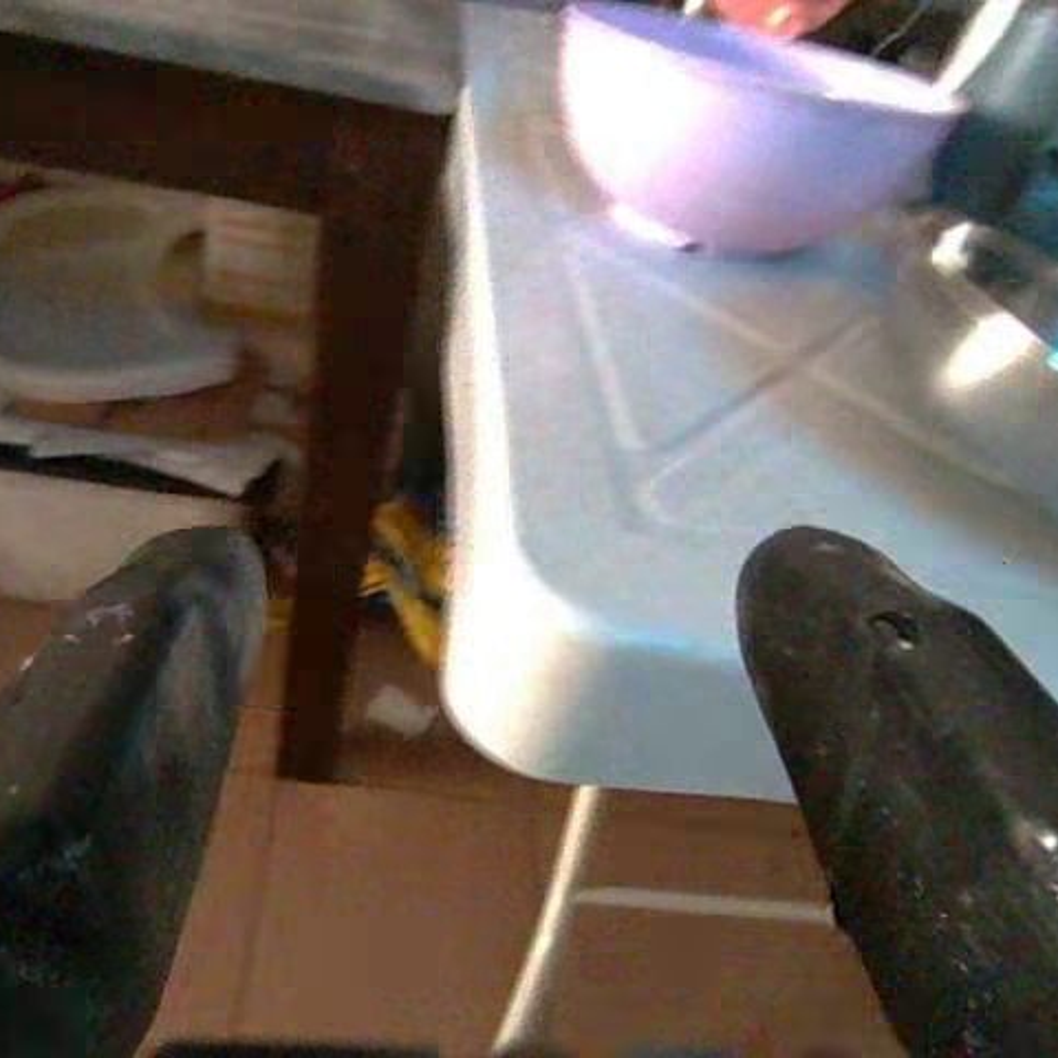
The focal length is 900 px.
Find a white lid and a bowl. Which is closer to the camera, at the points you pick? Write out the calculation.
White lid: pixel (65, 318), depth ~ 93.9 cm
Bowl: pixel (735, 142), depth ~ 27.9 cm
Comparison: 27.9 < 93.9
Closer: bowl
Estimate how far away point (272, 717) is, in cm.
95.2
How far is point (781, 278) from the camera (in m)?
0.315
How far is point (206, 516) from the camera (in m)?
0.908
